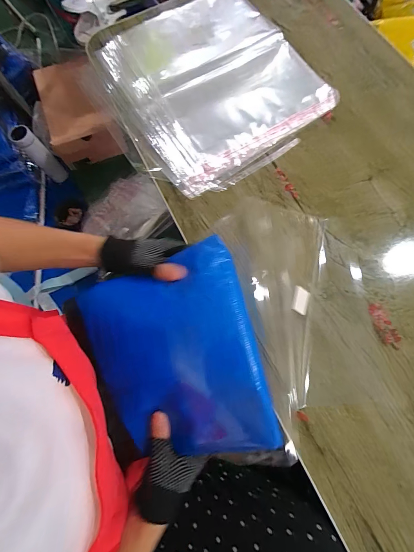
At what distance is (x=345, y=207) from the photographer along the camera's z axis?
0.488m

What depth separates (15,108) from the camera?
1.100 meters

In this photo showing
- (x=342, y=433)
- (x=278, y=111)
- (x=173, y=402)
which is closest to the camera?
(x=173, y=402)

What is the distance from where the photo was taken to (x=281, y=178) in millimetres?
511

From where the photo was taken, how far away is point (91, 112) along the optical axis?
0.992 metres

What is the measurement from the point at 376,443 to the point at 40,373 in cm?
43.9

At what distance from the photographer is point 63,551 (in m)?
0.210

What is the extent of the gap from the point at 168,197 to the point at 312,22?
1.809 feet

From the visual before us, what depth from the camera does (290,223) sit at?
1.582 ft

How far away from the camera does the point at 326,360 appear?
42.3cm

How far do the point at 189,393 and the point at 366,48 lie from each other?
765mm

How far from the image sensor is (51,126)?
104.5cm

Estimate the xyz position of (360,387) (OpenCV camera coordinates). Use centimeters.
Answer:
(23.1, 16.5, 40.5)

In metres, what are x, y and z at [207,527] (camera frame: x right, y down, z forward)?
(0.003, 0.344, 0.386)

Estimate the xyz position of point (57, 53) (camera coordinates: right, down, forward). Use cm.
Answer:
(-58.8, -88.0, 109.5)

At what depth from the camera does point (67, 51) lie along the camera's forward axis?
108.2 centimetres

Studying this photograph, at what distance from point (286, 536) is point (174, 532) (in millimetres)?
154

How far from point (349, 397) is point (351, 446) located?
65mm

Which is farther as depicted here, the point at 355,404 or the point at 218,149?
the point at 218,149

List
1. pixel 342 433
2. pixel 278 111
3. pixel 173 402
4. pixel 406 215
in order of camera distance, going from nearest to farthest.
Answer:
1. pixel 173 402
2. pixel 342 433
3. pixel 406 215
4. pixel 278 111

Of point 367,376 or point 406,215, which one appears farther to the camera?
point 406,215

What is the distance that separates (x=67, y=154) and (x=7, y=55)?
17.86 inches

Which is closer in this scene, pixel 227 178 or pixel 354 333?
pixel 354 333
